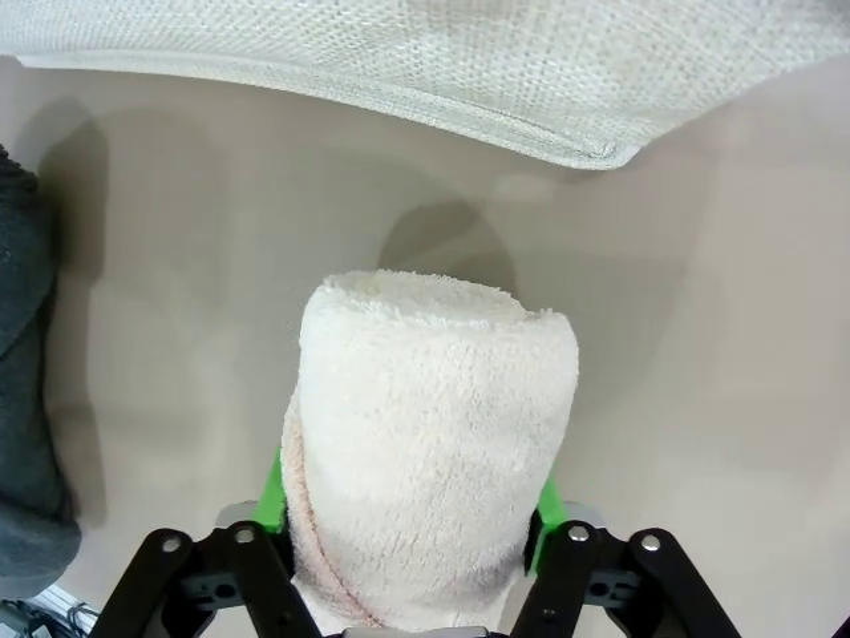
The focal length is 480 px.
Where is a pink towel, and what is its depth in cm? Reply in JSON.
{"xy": [425, 440], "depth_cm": 9.0}
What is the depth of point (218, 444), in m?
0.18
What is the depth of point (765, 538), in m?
0.18
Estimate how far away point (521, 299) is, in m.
0.16
